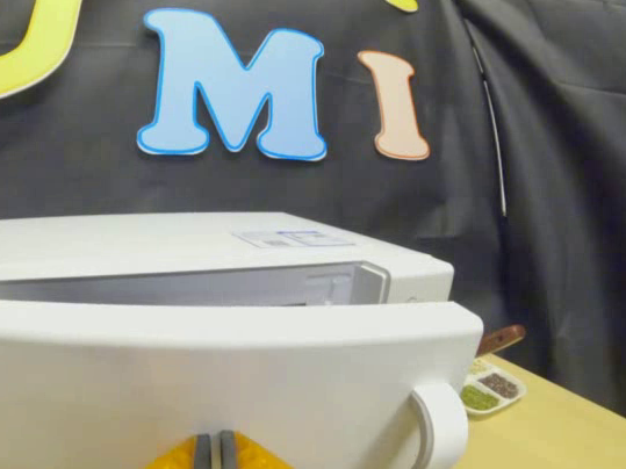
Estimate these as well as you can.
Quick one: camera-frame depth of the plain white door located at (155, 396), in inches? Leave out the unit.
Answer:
4.5
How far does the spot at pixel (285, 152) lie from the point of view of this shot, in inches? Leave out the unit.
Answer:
26.2
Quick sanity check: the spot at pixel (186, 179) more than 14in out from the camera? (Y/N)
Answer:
Y
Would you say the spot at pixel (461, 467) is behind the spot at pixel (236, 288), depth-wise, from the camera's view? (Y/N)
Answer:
Y
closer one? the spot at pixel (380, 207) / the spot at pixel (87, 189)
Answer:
spot at pixel (87, 189)
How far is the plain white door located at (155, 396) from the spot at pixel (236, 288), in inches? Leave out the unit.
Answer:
4.0
